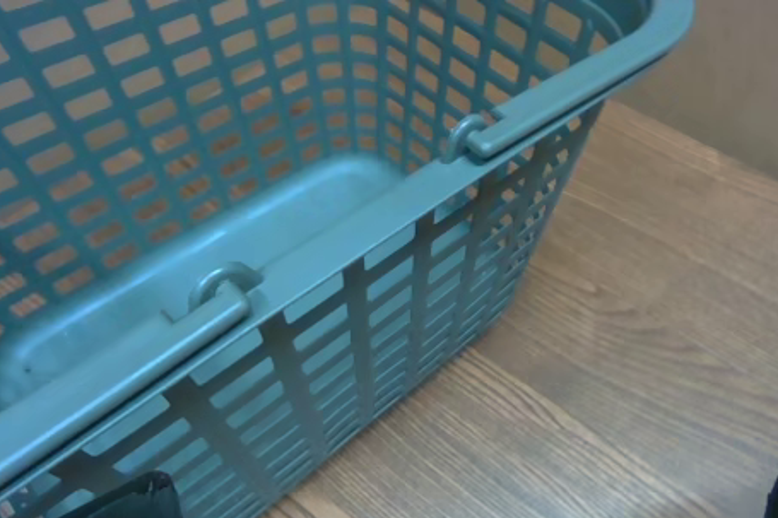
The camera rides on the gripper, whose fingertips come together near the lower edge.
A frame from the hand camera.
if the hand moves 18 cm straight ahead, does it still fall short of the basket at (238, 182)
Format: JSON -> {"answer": true}
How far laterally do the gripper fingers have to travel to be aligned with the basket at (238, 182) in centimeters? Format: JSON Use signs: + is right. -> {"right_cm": -18.6}
